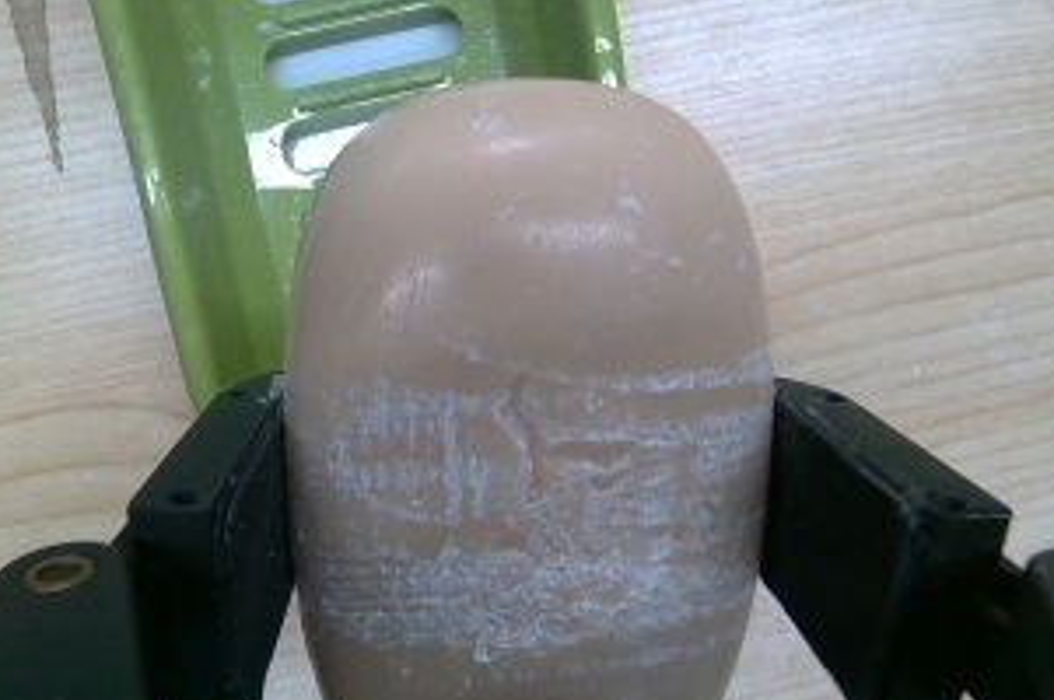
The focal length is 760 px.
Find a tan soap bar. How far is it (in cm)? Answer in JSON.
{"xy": [534, 376], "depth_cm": 6.9}
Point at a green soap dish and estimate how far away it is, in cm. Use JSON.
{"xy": [253, 75], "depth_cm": 16.1}
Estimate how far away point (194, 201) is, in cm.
14.7
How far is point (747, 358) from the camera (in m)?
0.08
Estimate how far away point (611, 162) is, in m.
0.07
